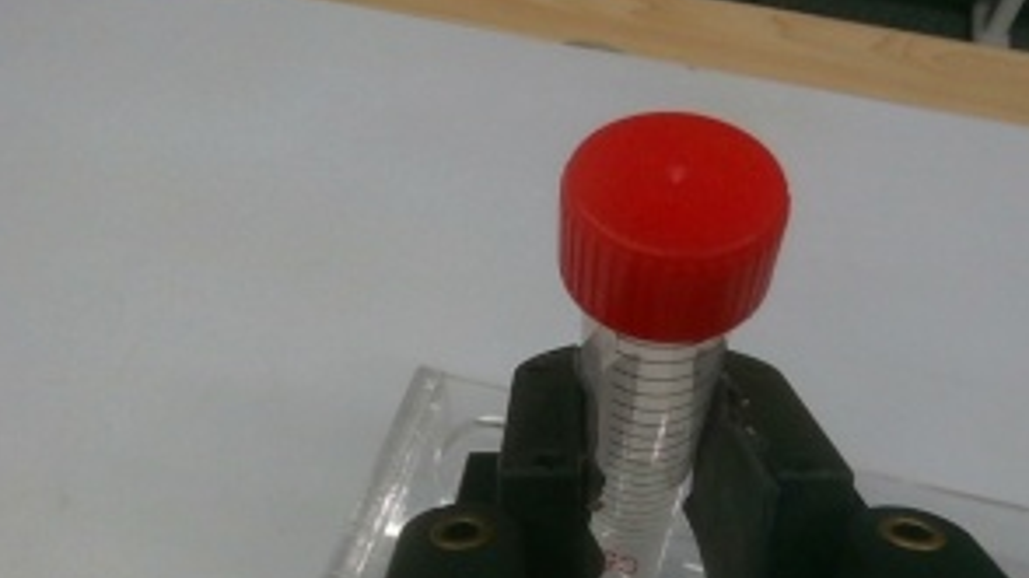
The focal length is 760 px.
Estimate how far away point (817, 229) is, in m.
0.27
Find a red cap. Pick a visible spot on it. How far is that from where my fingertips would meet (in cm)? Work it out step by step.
Where the fingertips would meet: pixel (626, 418), depth ≈ 11.2 cm
Red cap: pixel (673, 180), depth ≈ 5.6 cm
Forward = object depth - fingertip depth = 5.6 - 11.2 = -5.6 cm
Right of the fingertips ≈ -0.1 cm
Down from the fingertips ≈ -2.1 cm
Total distance = √(forward² + right² + down²) = √((-5.6)² + (-0.1)² + (-2.1)²) = 6.0 cm
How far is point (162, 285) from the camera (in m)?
0.24
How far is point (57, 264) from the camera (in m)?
0.24
